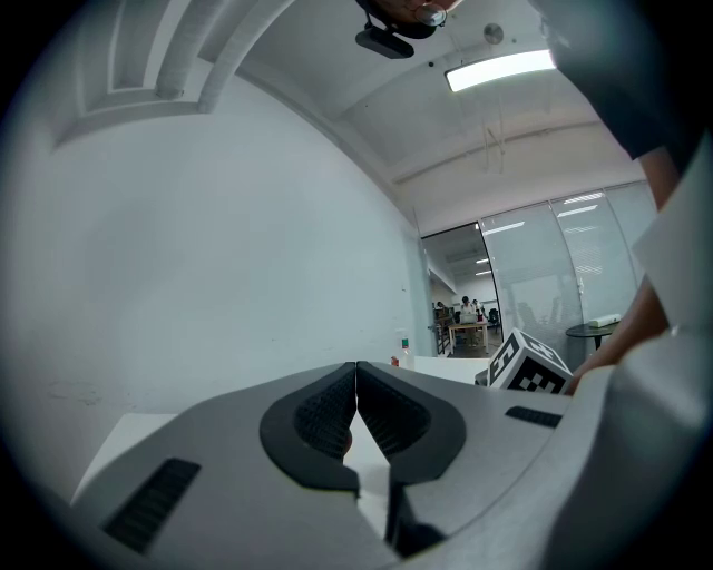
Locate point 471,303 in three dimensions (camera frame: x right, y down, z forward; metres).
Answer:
(2.715, 0.475, 3.552)

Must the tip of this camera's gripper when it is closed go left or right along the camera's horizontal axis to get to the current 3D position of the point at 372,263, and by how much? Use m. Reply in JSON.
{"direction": "right", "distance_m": 0.098}

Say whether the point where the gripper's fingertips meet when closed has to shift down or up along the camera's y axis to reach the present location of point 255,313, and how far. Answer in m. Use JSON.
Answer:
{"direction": "down", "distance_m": 0.050}

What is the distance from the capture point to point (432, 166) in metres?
2.205

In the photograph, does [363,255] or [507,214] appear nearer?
[363,255]

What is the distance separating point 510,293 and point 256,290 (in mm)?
2479

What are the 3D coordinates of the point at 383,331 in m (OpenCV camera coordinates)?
(0.188, 0.346, 1.183)

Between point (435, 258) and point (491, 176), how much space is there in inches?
65.94

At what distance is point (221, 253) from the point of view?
447 mm

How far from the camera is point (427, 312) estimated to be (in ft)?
6.991

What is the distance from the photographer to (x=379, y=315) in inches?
45.78

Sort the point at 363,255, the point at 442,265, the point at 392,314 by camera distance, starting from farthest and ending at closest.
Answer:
the point at 442,265, the point at 392,314, the point at 363,255

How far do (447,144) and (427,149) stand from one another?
12.38 inches

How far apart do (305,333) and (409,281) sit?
1341mm

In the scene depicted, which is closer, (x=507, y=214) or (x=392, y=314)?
(x=392, y=314)

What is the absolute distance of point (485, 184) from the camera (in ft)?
6.132

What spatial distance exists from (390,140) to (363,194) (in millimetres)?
1360

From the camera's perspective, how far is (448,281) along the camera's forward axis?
342.2cm

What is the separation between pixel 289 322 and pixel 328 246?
432mm

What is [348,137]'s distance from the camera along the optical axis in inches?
59.08

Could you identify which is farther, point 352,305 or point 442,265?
point 442,265

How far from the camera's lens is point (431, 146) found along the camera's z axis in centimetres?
193.1

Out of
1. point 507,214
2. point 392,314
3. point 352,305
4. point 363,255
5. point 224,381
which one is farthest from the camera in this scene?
point 507,214

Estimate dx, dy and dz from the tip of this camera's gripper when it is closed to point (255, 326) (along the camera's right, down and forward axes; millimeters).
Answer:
(-358, 95, 406)

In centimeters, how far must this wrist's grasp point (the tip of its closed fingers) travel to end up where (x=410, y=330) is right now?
161.6

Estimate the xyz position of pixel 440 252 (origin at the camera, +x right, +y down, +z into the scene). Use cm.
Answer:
(154.2, -58.6, 292.4)

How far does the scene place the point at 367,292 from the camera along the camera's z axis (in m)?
1.086
